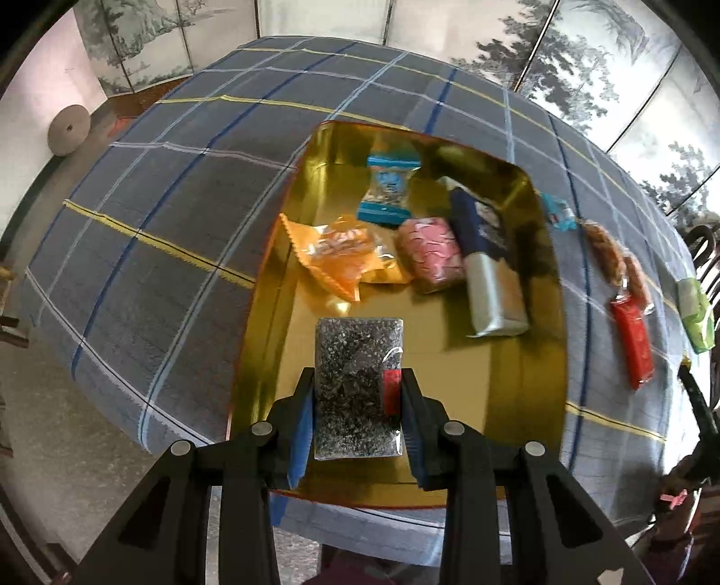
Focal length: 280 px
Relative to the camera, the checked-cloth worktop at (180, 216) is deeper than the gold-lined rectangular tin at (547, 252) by 0.033 m.
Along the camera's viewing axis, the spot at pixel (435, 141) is 0.181 m out.
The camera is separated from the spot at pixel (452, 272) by 0.168 m.
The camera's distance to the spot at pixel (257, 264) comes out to 0.181 m.
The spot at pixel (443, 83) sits 0.317 m from the camera.
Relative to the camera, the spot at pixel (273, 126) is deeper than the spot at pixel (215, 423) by 0.095 m.
